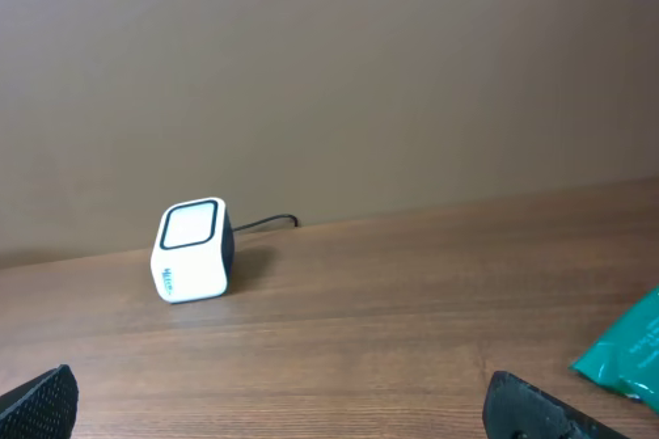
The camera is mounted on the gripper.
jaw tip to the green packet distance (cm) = 30.6
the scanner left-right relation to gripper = left
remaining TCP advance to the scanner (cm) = 38.5
